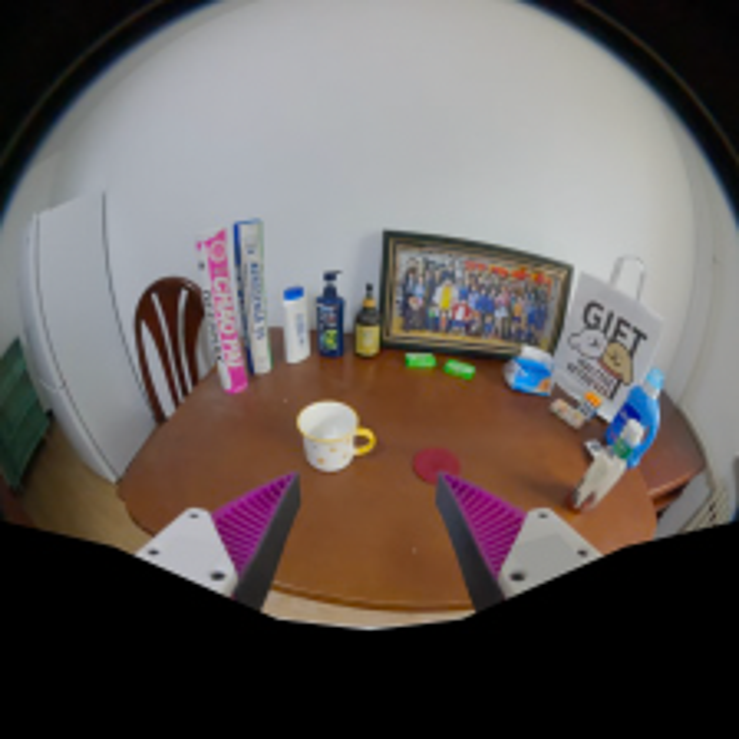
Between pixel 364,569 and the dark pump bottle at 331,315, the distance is 0.59m.
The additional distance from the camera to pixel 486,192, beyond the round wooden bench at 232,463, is 0.21m.
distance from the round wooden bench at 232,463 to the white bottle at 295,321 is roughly 0.39m
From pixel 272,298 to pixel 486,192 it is 0.75m.
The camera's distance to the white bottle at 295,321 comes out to 0.71m.
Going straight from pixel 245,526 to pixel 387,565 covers 0.34m.
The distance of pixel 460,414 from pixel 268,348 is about 0.49m.
